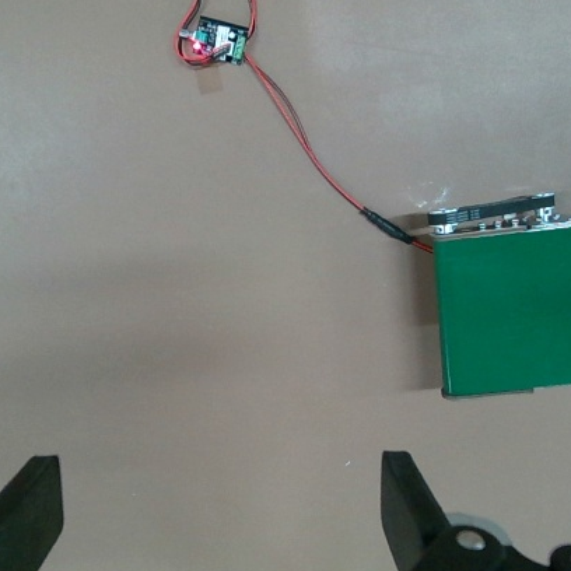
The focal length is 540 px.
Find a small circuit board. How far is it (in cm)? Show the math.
Location: (216, 37)
Endpoints: (192, 33), (243, 47)
Apparent span = √((243 − 192)² + (47 − 33)²) = 53 px
Real span ≈ 5.1 cm
Distance = focal length × real span / apparent span = 540 × 5.1 / 53 = 52.0 cm
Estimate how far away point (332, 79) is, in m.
0.529
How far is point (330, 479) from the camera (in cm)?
60.7
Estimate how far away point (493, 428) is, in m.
0.585
